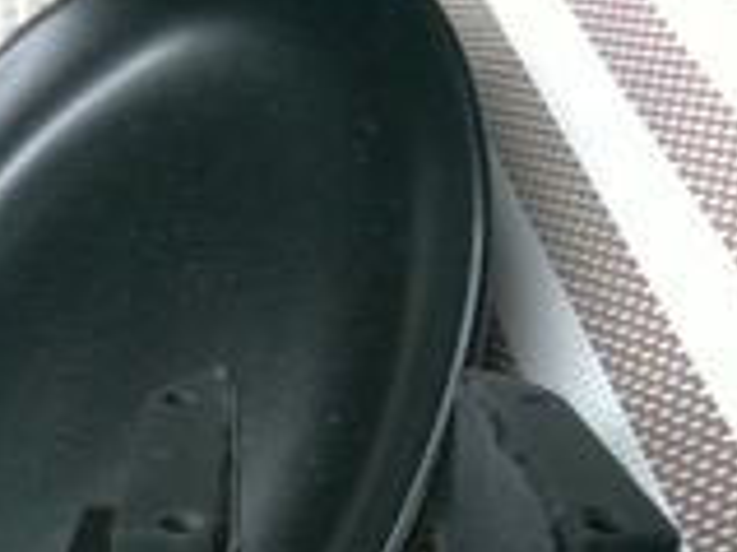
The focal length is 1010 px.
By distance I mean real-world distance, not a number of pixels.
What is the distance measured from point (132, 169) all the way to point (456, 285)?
0.125 meters

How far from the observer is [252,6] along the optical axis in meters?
0.227

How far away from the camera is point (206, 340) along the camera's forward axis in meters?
0.197

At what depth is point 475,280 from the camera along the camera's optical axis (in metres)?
0.127

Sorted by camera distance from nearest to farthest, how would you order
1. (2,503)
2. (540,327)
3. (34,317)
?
(540,327) → (2,503) → (34,317)

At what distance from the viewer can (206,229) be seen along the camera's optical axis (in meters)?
0.212

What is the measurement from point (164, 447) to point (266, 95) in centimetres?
14.3

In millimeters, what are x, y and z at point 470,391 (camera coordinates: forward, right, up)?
(98, 10, -11)

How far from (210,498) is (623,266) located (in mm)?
99

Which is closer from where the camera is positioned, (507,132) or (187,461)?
(187,461)

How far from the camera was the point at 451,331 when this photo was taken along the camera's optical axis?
131 mm

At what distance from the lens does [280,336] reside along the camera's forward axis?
0.608ft

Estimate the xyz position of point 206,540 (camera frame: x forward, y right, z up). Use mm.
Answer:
(72, -12, -20)

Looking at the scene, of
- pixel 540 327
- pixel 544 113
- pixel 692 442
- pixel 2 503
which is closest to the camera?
pixel 692 442

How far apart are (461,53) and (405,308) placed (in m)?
0.040

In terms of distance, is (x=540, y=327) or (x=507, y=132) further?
(x=507, y=132)

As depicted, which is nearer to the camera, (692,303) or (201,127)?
(692,303)

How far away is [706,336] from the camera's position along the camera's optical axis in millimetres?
147

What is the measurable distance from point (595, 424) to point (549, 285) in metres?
0.026

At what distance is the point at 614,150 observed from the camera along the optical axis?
171mm

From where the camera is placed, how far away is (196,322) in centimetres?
20.1

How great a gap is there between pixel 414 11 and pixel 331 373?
0.063 meters

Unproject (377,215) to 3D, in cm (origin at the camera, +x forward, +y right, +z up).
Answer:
(18.0, 0.1, 1.0)
